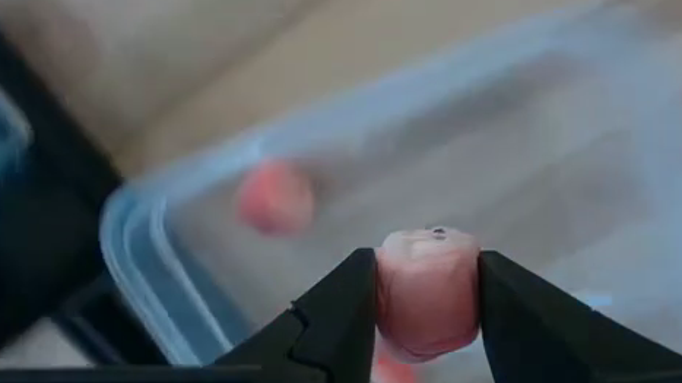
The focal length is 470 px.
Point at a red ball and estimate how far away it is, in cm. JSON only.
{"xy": [276, 189], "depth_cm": 19.2}
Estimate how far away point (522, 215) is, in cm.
20.0
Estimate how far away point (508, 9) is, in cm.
17.0
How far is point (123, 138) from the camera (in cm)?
20.8
